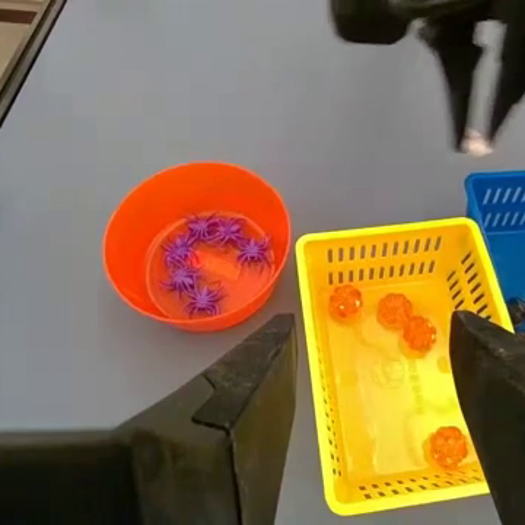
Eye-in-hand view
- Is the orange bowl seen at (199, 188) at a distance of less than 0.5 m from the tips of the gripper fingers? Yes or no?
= yes
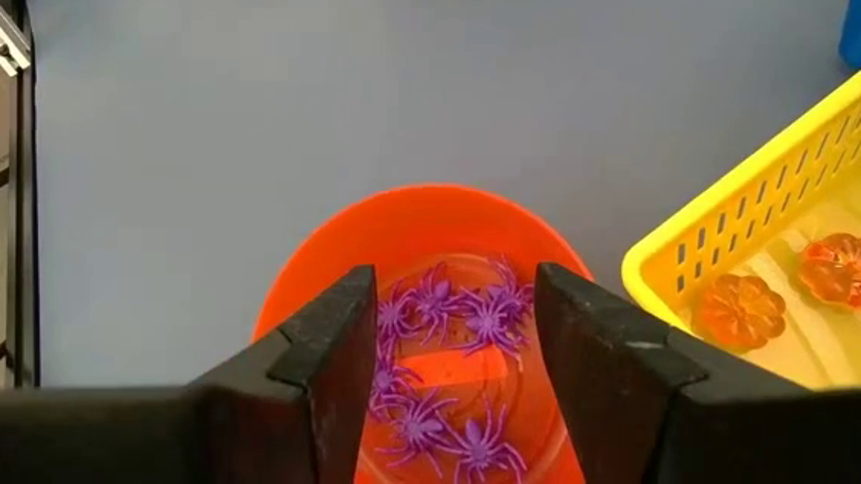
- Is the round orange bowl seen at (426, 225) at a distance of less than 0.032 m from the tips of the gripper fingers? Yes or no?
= no
